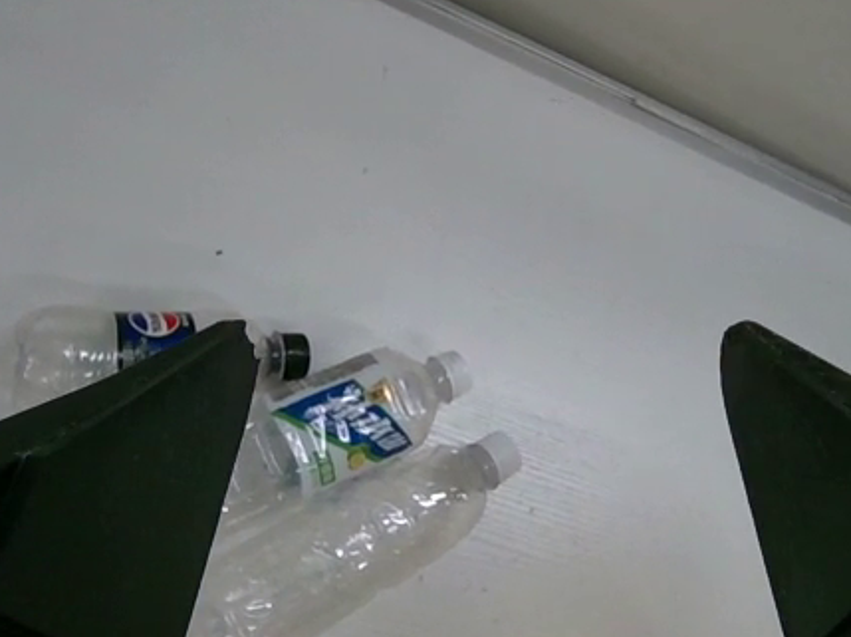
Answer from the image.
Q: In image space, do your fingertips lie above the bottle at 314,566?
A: Yes.
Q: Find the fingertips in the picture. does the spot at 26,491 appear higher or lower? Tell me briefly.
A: In the picture, the spot at 26,491 appears lower than the fingertips.
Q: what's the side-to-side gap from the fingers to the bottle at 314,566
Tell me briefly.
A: Probably 11.3 cm to the left.
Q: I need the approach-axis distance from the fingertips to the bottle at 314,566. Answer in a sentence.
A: I'd say 6.2 cm.
